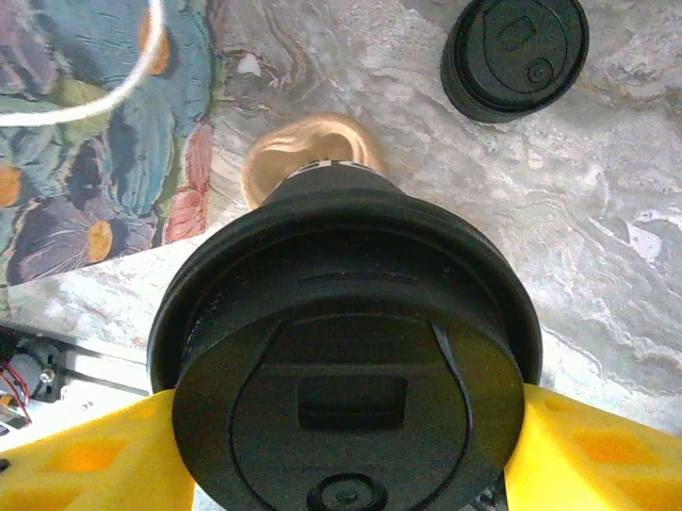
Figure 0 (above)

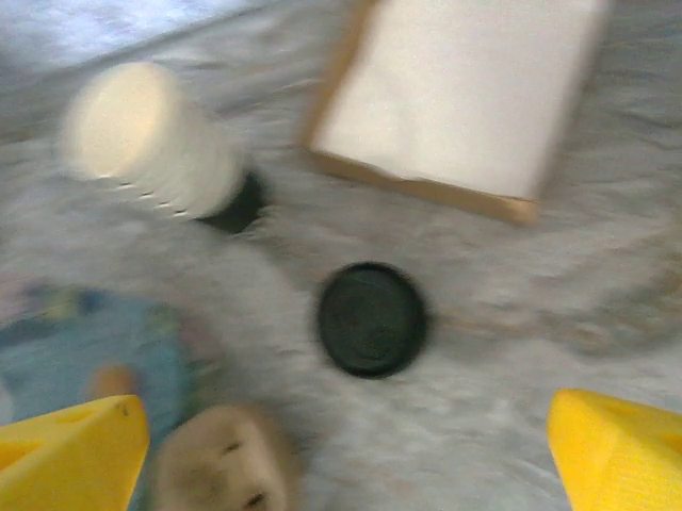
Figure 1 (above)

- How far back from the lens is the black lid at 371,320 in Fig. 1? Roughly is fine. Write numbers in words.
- Two hundred ninety-nine millimetres
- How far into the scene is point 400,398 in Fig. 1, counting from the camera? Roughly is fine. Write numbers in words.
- Three hundred forty-two millimetres
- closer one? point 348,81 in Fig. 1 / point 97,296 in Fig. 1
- Point 97,296 in Fig. 1
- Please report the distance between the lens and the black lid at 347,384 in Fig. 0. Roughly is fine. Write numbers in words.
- Seventy-seven millimetres
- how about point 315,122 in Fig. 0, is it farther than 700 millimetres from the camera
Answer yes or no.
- No
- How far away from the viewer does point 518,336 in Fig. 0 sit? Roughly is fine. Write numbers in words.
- Ninety-two millimetres
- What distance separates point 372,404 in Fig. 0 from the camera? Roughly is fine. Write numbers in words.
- Eighty millimetres
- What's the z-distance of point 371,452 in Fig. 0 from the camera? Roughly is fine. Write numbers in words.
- Eighty-two millimetres
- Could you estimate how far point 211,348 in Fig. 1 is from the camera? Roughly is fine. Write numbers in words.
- Four hundred twelve millimetres
